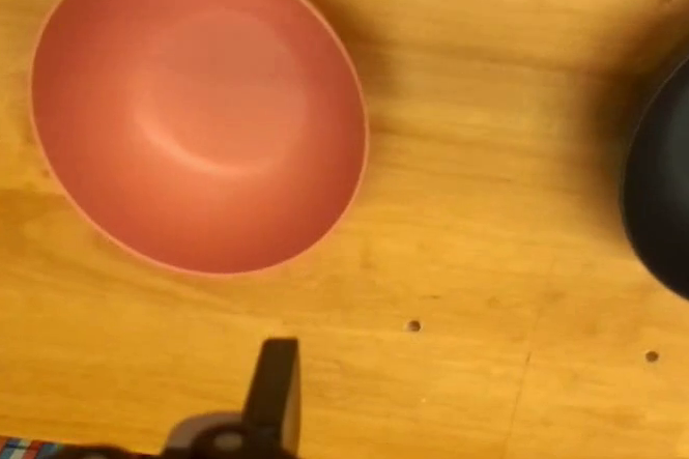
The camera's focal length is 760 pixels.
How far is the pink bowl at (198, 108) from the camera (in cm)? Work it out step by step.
Real size ~ 17.1 cm
Edges: (71, 197), (327, 25)
Size in pixels = sqrt((327 - 71)**2 + (197 - 25)**2) = 308 px
Distance from the camera = focal length * real size / size in pixels = 760 * 17.1 / 308 = 42.2 cm
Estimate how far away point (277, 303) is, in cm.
51.6
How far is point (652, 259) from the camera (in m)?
0.414
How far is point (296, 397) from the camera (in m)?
0.149
